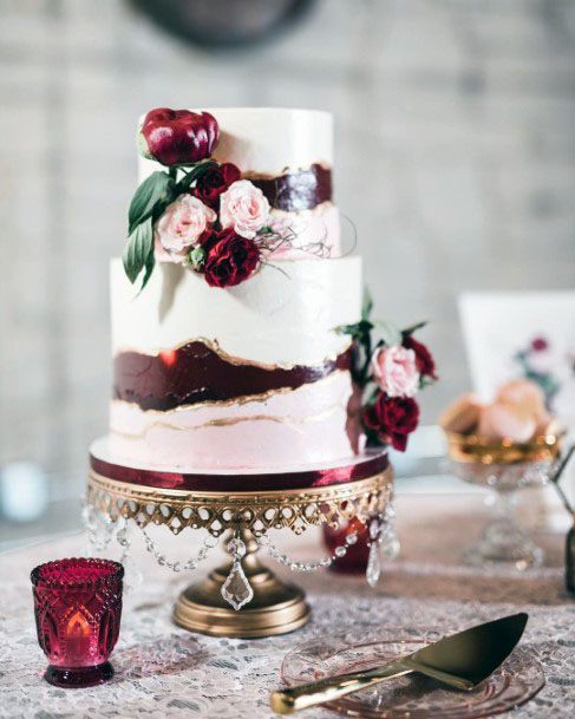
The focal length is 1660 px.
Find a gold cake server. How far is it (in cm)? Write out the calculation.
Position in the image: (429, 660)
Opposite edges: (273, 705), (521, 634)
Size in the image = sqrt((521 - 273)^2 + (705 - 634)^2) = 258 px
Actual size: about 19.1 cm
Depth = focal length * actual size / size in the image = 1660 * 19.1 / 258 = 122.9 cm
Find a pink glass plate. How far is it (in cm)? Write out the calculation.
Position in the image: (413, 685)
Opposite edges: (283, 664), (536, 692)
Size in the image = sqrt((536 - 283)^2 + (692 - 664)^2) = 255 px
Actual size: about 18.8 cm
Depth = focal length * actual size / size in the image = 1660 * 18.8 / 255 = 122.4 cm
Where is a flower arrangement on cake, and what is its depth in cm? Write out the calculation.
Position in the image: (389, 377)
Opposite edges: (366, 291), (398, 450)
Size in the image = sqrt((398 - 366)^2 + (450 - 291)^2) = 162 px
Actual size: about 13.9 cm
Depth = focal length * actual size / size in the image = 1660 * 13.9 / 162 = 142.4 cm
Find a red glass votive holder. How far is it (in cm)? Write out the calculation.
Position in the image: (78, 619)
Opposite edges: (77, 686), (78, 559)
Size in the image = sqrt((78 - 77)^2 + (686 - 559)^2) = 127 px
Actual size: about 9.6 cm
Depth = focal length * actual size / size in the image = 1660 * 9.6 / 127 = 125.5 cm
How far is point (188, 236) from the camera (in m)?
1.330
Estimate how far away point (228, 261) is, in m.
1.323
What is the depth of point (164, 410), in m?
1.361
